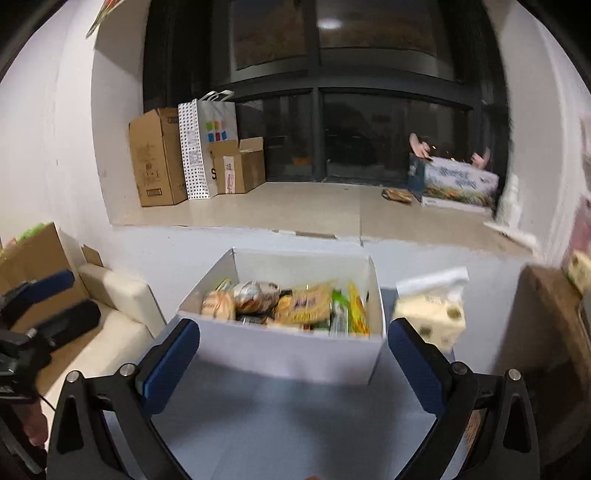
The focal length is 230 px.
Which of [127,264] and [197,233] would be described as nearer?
[197,233]

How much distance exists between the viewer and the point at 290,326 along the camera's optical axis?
1.125 ft

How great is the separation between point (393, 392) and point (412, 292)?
0.534 feet

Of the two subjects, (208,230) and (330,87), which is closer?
(208,230)

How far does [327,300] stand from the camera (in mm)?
334

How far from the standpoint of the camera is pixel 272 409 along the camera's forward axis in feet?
0.90

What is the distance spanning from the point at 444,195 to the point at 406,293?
1.638 feet

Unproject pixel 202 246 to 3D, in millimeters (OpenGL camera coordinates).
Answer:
(-243, 24, -592)

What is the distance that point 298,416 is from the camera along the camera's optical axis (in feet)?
0.86

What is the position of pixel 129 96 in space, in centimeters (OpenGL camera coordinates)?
(-69.9, 68.7, -60.4)

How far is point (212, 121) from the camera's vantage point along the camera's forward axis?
756 mm

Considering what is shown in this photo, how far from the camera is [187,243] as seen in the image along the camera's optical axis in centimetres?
60.5

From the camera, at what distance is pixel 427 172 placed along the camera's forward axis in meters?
0.60

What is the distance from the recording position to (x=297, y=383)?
31.3 cm

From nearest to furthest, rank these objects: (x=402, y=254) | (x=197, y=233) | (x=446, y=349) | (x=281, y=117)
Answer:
(x=446, y=349) < (x=402, y=254) < (x=197, y=233) < (x=281, y=117)

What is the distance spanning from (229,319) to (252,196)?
56.2cm

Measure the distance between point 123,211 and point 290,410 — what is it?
3.118ft

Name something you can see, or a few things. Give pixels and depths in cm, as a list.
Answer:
- tissue pack (430, 314): 31.3 cm
- cream cushion (118, 307): 79.9 cm
